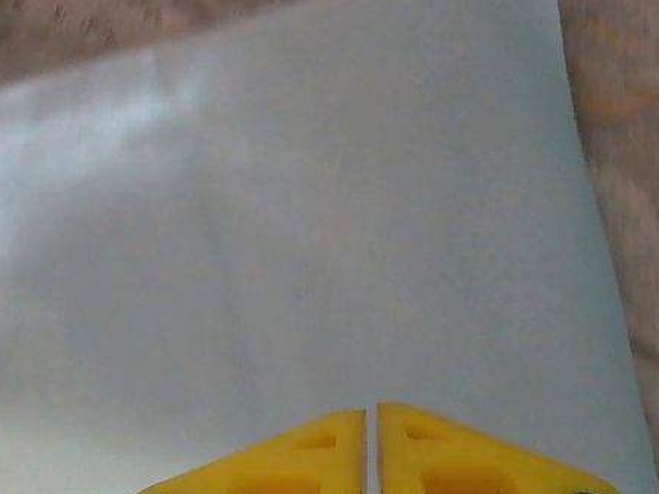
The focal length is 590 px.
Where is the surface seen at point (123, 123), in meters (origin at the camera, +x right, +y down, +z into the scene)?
(-0.080, -0.049, 0.230)

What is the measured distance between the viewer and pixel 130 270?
0.25 m

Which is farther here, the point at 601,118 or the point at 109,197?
the point at 109,197

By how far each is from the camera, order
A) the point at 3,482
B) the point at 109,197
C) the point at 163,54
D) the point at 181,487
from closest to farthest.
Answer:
the point at 181,487
the point at 163,54
the point at 109,197
the point at 3,482

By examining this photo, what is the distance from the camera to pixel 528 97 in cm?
19.1

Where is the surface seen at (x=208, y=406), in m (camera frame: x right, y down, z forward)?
(-0.050, 0.066, 0.249)

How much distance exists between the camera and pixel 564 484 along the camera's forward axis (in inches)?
2.60

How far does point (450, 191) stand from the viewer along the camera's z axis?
0.650ft

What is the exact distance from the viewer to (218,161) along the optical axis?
22.2cm

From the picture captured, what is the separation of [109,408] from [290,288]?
0.11m

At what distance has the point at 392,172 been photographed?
20.2cm

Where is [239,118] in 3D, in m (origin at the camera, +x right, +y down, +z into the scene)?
(-0.033, -0.048, 0.215)

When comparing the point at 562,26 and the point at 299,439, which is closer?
the point at 299,439

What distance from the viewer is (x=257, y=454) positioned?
7.7cm

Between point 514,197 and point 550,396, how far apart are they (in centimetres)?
6.9

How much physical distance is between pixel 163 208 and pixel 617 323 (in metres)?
0.17

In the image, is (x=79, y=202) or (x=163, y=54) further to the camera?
(x=79, y=202)

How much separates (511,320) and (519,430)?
1.51 inches

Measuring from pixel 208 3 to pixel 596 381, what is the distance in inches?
8.83

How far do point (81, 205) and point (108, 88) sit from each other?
0.05 metres

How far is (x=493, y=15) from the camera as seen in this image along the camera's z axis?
0.19 metres

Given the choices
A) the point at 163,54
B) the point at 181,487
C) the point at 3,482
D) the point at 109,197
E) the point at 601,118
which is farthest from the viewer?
the point at 3,482

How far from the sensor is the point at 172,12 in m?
0.27
